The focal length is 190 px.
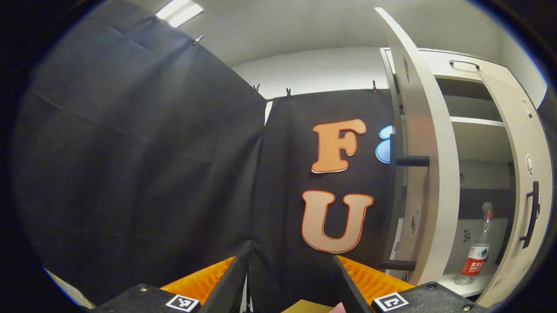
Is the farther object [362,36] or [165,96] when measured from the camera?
[362,36]

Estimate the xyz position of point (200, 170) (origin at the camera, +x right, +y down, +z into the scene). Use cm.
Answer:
(-28.7, 5.6, 64.0)

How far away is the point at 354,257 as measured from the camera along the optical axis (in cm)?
63.6

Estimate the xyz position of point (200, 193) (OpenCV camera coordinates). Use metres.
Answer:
(-0.288, 0.151, 0.624)

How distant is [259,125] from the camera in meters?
1.002

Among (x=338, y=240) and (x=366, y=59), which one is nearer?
(x=338, y=240)

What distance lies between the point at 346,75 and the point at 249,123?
115.8cm

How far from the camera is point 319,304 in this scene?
62.2 cm

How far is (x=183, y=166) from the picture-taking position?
22.66 inches

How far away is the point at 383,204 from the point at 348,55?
169.4 cm

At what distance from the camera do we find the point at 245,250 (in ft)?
2.417

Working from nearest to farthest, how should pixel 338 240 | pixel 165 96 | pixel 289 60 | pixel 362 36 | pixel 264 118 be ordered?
pixel 165 96 < pixel 338 240 < pixel 264 118 < pixel 362 36 < pixel 289 60

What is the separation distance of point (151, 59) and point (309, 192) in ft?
2.952

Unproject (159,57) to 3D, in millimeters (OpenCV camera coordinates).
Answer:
(-420, -402, 461)

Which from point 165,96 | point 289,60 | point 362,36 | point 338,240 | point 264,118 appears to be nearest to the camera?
point 165,96

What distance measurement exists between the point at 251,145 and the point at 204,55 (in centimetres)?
54.6

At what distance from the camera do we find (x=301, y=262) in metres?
0.739

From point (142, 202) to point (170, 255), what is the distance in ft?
0.760

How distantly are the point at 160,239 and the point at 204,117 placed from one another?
0.523 meters

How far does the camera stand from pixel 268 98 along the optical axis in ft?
3.776

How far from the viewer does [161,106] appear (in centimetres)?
50.1

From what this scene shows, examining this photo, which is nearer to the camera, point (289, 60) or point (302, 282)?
point (302, 282)

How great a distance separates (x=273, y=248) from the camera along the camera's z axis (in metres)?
0.788
